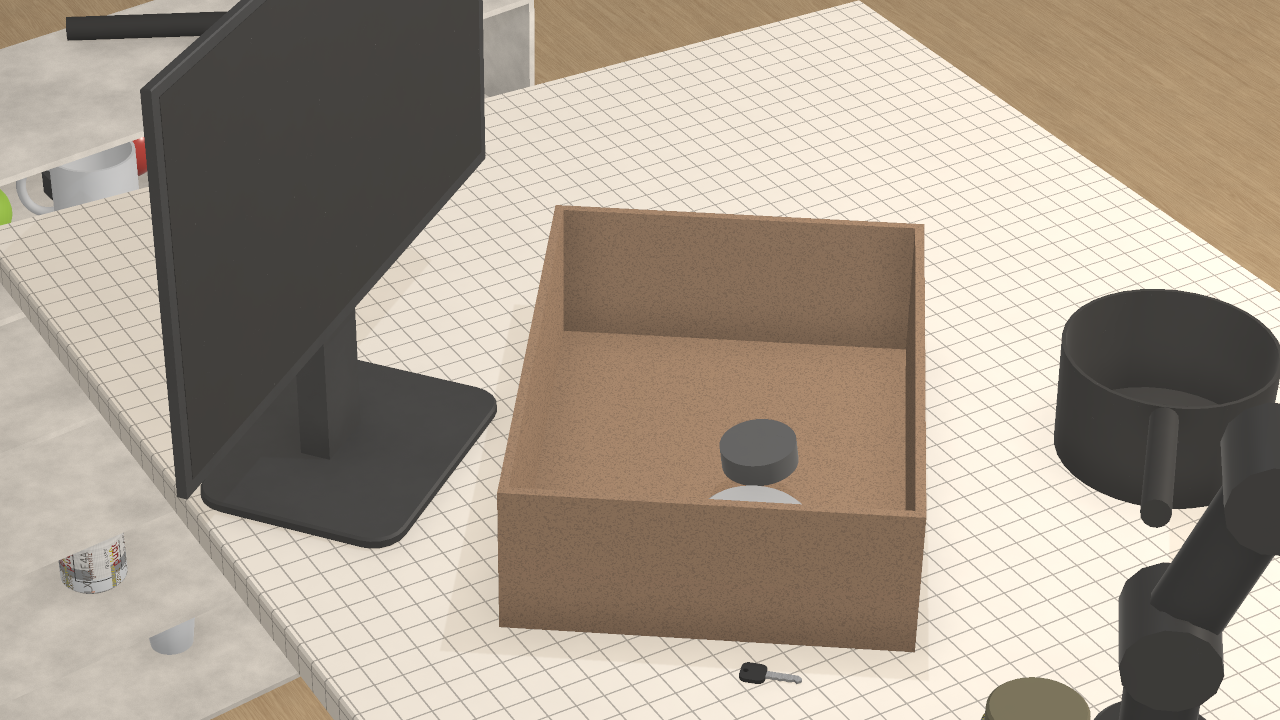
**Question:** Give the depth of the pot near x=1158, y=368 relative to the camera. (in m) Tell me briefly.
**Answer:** 2.35 meters from the camera.

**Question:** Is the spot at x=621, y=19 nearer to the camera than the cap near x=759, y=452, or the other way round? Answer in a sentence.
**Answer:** The cap near x=759, y=452 is closer.

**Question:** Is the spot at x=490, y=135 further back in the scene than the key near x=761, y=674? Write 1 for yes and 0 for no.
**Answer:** 1

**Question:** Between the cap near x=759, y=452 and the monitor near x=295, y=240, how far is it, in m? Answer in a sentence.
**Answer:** I get 0.39 meters.

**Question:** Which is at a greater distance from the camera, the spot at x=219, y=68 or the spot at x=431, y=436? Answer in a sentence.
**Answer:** The spot at x=431, y=436 is further.

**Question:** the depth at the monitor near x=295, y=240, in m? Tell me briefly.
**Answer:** Estimated at 2.08 meters.

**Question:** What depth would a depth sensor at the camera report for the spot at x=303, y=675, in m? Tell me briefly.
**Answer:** Maybe 2.08 meters.

